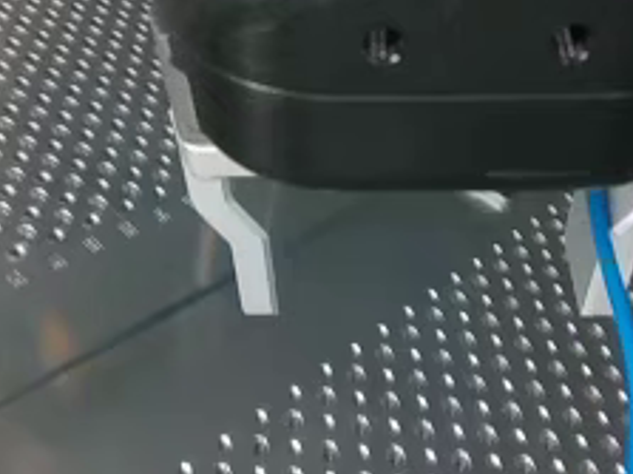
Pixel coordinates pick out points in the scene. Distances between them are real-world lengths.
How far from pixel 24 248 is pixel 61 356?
0.229ft

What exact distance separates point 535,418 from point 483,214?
14.6 centimetres

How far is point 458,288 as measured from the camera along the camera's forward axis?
1.438 ft

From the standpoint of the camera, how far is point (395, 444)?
35.6 cm

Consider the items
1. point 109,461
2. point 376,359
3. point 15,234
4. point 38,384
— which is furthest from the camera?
point 15,234

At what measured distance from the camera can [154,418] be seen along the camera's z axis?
1.141 feet

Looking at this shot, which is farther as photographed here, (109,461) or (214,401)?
(214,401)

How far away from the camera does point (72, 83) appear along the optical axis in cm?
51.9

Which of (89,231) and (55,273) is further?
(89,231)

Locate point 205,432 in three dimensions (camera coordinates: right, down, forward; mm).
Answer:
(-44, 79, 346)

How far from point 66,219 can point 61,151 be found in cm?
5.3

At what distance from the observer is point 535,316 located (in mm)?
431

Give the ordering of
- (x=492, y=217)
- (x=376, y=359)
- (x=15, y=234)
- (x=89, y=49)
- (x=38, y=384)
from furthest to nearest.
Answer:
(x=89, y=49) > (x=492, y=217) > (x=15, y=234) > (x=376, y=359) > (x=38, y=384)

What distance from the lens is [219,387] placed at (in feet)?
1.197

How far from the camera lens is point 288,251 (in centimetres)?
43.9

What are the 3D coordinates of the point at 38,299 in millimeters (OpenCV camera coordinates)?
(-122, 28, 387)

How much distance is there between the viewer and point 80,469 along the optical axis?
32.6 cm

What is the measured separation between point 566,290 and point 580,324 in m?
0.024

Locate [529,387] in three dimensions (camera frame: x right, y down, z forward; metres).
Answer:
(0.099, 0.070, 0.395)

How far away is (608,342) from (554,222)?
94 millimetres

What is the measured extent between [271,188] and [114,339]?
0.136 metres

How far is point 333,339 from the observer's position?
0.396 metres
